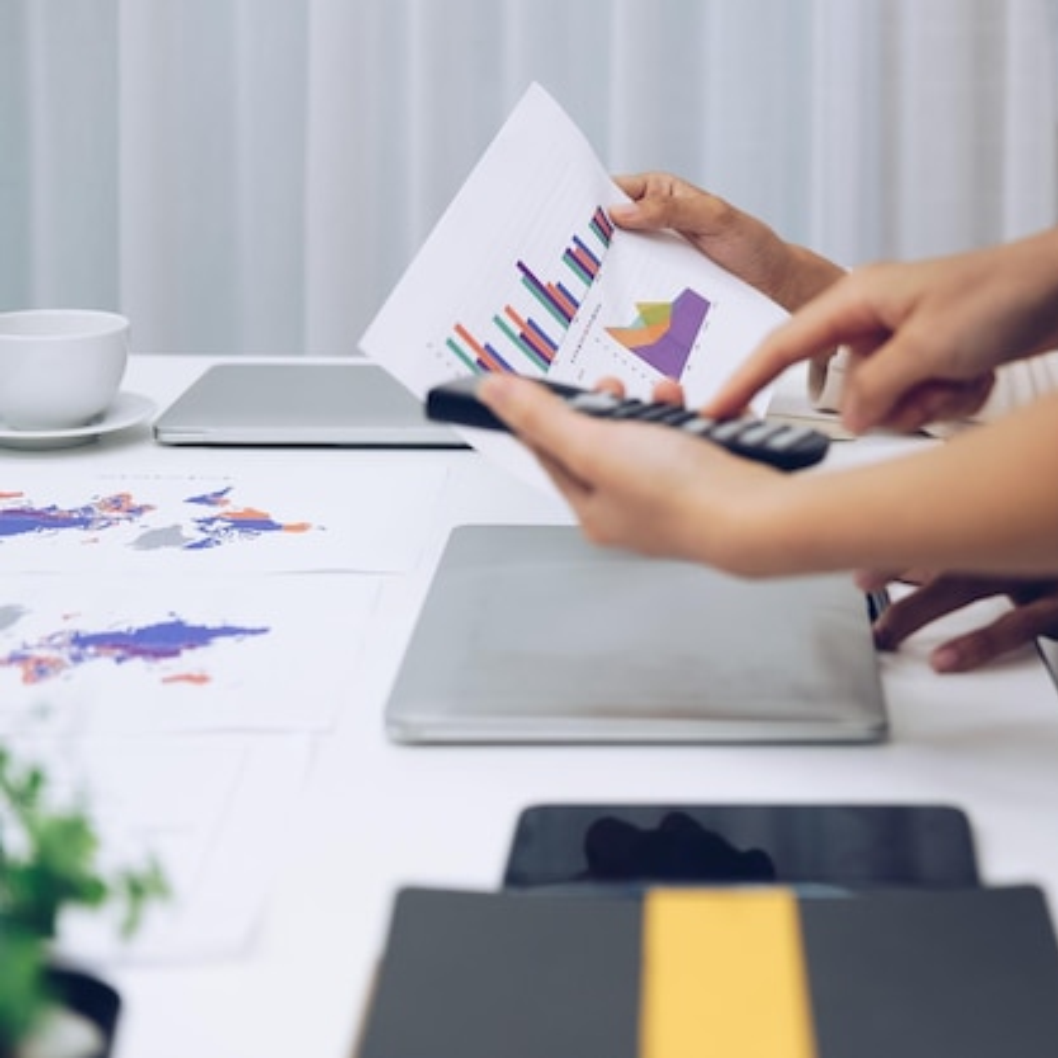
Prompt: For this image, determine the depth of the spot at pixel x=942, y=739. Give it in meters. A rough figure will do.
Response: 1.36 m

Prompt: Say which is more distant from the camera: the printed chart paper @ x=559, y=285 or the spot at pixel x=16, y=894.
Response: the printed chart paper @ x=559, y=285

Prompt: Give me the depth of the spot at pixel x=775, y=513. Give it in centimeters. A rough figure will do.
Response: 124 cm

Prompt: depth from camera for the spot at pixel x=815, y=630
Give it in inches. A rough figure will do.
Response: 56 in

